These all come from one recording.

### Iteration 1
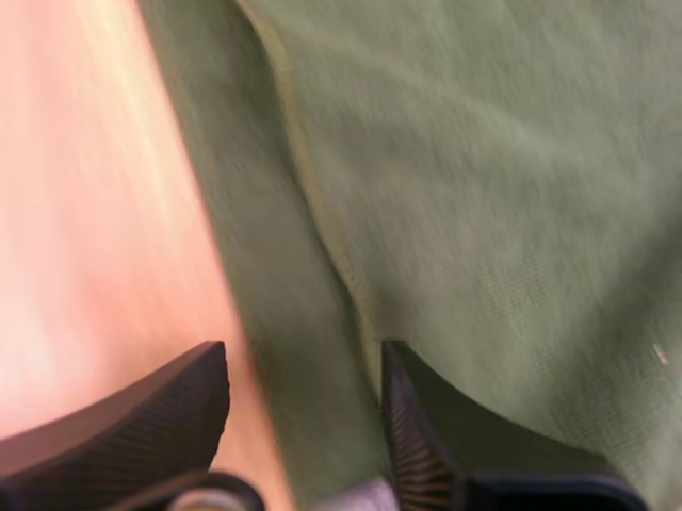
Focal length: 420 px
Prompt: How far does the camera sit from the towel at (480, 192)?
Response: 15.8 cm or so.

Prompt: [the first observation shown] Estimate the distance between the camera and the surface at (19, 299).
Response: Roughly 11.3 cm.

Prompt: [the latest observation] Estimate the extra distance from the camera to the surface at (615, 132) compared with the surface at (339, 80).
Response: by 4.5 cm


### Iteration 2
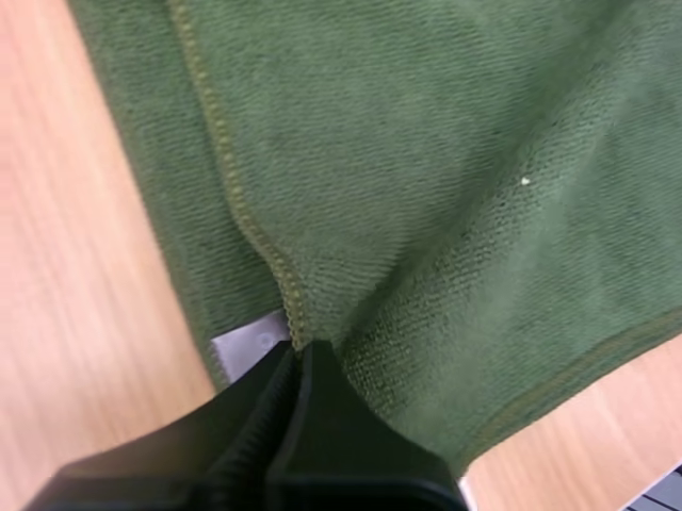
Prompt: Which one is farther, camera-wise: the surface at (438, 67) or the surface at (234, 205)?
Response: The surface at (438, 67) sits farther back.

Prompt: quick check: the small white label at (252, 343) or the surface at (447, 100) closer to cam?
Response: That's the small white label at (252, 343).

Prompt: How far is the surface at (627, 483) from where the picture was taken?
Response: 17.7 cm, roughly.


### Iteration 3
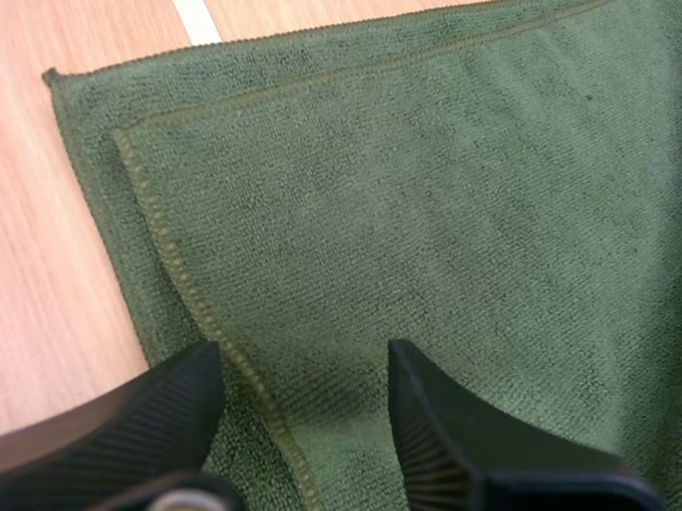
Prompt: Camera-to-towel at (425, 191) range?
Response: Close to 17.8 cm.


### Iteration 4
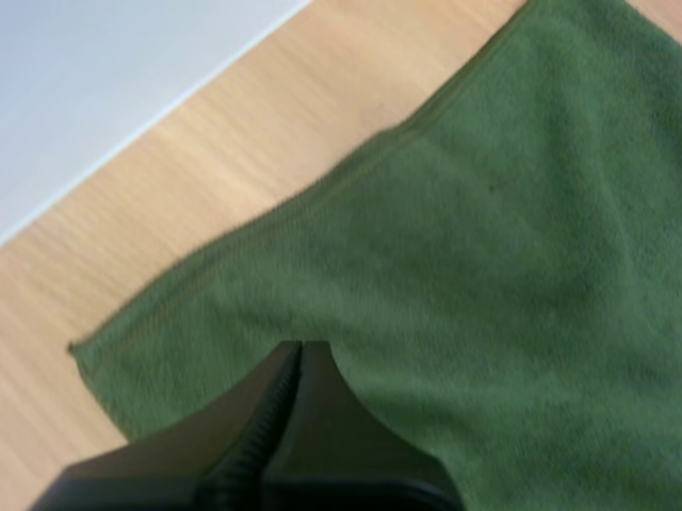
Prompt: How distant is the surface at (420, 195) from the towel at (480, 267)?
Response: Around 5.0 cm.

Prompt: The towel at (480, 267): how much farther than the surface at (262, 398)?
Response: About 13.6 cm further away.

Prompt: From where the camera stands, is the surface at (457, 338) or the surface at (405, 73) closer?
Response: The surface at (457, 338), by the look of it.


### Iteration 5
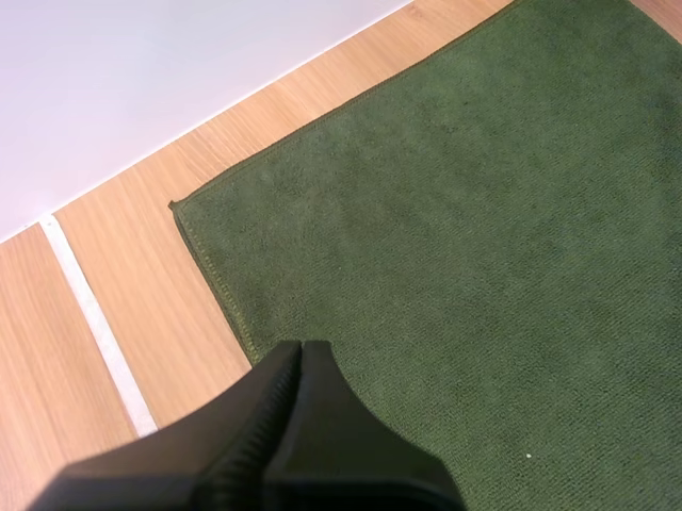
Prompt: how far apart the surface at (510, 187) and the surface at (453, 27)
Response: approx 15.1 cm


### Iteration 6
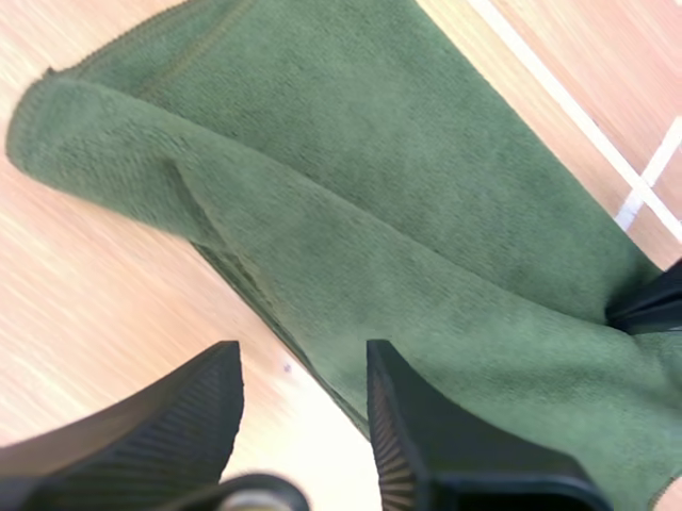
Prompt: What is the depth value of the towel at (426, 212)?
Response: Close to 20.4 cm.

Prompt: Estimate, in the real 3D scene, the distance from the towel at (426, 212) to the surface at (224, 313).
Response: Around 10.6 cm, point to point.

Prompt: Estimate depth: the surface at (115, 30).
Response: About 17.8 cm from the camera.

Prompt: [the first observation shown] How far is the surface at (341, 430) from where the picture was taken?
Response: Approximately 13.5 cm.

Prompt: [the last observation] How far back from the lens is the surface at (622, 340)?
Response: Depth: 22.0 cm.

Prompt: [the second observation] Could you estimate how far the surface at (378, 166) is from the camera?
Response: The surface at (378, 166) sits about 16.0 cm away.

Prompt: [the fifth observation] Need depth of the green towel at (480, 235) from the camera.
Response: Its depth is about 27.8 cm.

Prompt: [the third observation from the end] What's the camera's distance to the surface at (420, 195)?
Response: About 22.6 cm.

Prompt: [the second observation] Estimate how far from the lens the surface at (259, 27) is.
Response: Around 14.9 cm.

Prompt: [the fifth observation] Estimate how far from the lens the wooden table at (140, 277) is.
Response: Depth: 28.9 cm.

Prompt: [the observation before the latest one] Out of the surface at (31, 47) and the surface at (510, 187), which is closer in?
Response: Going with the surface at (31, 47).

